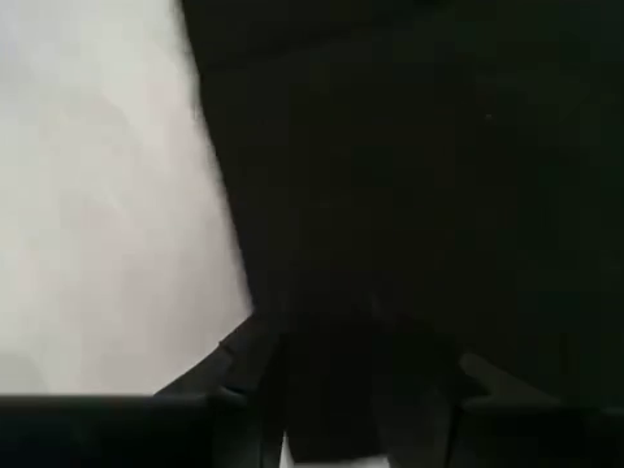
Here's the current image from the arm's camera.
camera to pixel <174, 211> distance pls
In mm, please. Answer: About 118 millimeters.
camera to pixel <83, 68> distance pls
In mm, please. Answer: About 117 millimeters.
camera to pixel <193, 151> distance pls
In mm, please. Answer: About 117 millimeters.
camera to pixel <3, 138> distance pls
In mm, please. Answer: About 119 millimeters.
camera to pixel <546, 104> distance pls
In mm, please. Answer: About 113 millimeters.
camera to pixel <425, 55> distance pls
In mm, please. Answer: About 114 millimeters.
